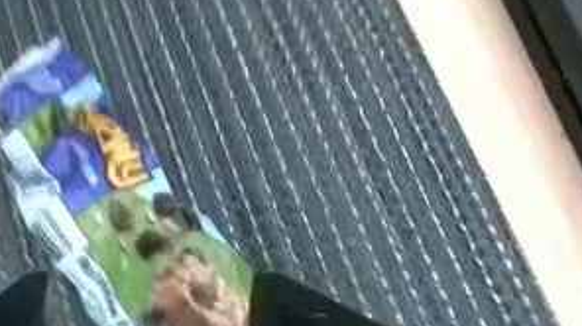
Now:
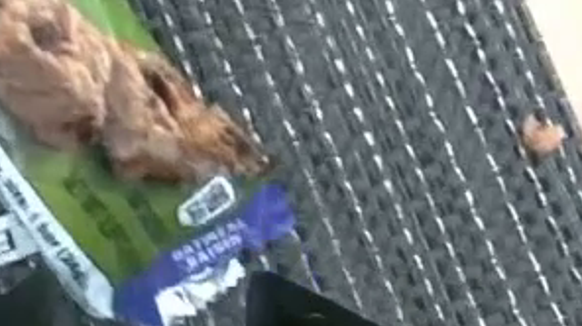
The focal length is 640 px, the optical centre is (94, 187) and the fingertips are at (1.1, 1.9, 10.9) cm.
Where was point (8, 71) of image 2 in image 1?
[174, 318]
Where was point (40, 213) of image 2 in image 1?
out of view
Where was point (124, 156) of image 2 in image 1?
out of view
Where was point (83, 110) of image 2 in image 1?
out of view
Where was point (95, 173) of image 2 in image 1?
out of view
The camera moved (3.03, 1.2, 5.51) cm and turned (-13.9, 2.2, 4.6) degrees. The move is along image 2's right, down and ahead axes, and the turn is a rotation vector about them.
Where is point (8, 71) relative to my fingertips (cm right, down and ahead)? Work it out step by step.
Same point in image 1: (174, 318)
Lens distortion: small
With the camera's turn undone = (174, 318) rotated by (13.9, -2.2, -4.6) degrees = (152, 155)
Shift in x = 152 - 8 = 144 px
Pixels from centre = 152 - 94 = 58 px
Depth = (focal length × move right - pixels from centre × move ahead) / shift = (640 × 3.03 - 58 × 5.51) / 144 = (1939.2 - 319.58) / 144 = 1619.62 / 144 = 11.2 cm
Right of the camera = (x - centre x) × depth / focal length = (8 - 94) × 11.2 / 640 = -1.5 cm
Down from the camera = (y - centre y) × depth / focal length = (71 - 187) × 11.2 / 640 = -2.0 cm
From the fingertips = (right, down, depth) - fingertips = (-1.5, -2.0, 11.2) - (1.1, 1.9, 10.9) = (-2.6, -3.9, 0.3) cm
If I closed now, would that point be between the fingertips? no
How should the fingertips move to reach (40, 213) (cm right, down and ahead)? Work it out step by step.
Same point in image 1: out of view, so can't triangulate
Depth by eye ≈ 12.0 cm
Right of the camera = (x - centre x) × depth / focal length = (40 - 94) × 12.0 / 640 = -1.0 cm
Down from the camera = (y - centre y) × depth / focal length = (213 - 187) × 12.0 / 640 = 0.5 cm
From the fingertips = (right, down, depth) - fingertips = (-1.0, 0.5, 12.0) - (1.1, 1.9, 10.9) = (-2.1, -1.4, 1.1) cm
If I closed now, would that point be between the fingertips? maybe
